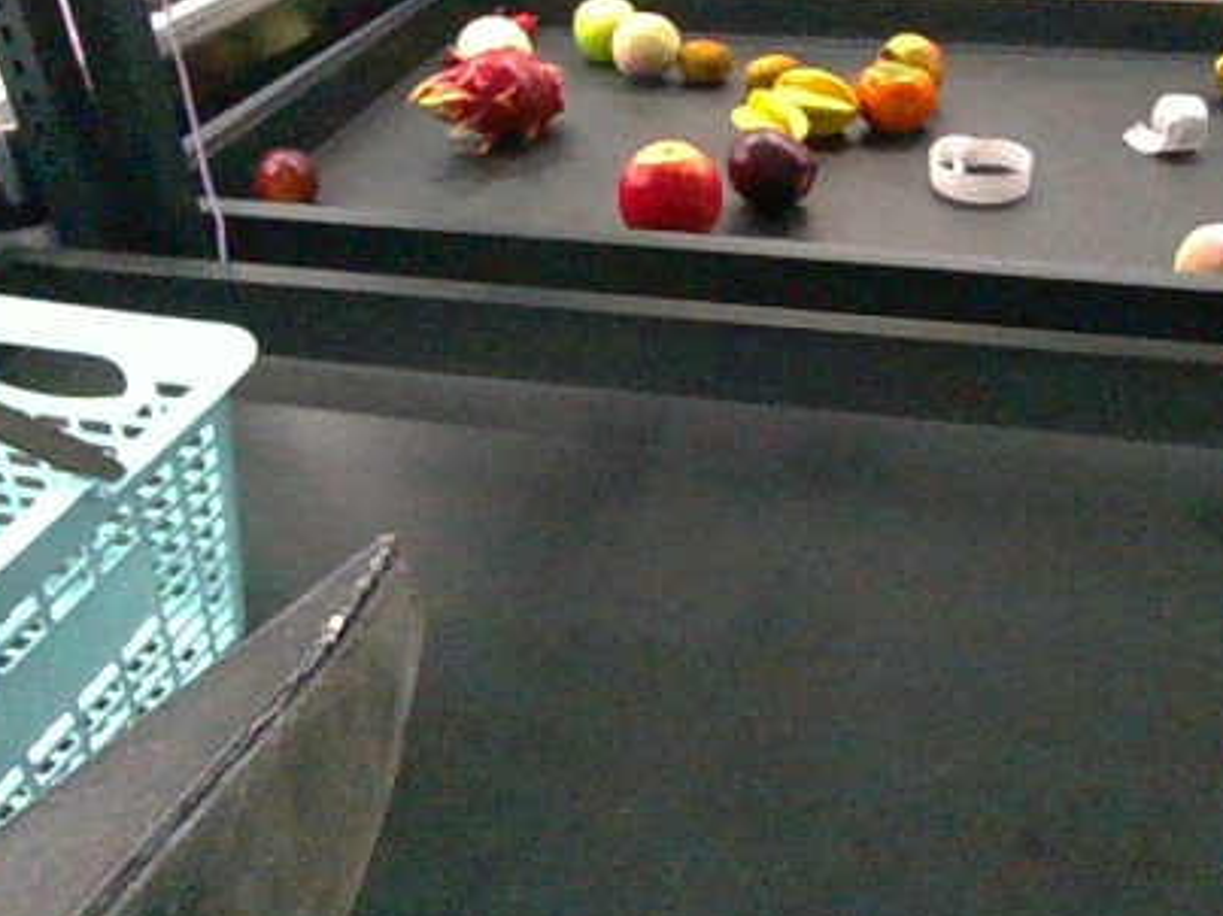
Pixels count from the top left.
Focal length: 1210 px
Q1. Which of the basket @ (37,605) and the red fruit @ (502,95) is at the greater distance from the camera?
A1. The red fruit.

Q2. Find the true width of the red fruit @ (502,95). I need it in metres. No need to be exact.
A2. 0.09 metres.

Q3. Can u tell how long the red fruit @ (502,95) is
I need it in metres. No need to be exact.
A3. 0.13 metres.

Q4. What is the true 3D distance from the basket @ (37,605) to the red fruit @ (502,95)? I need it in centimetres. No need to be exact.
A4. 84 centimetres.

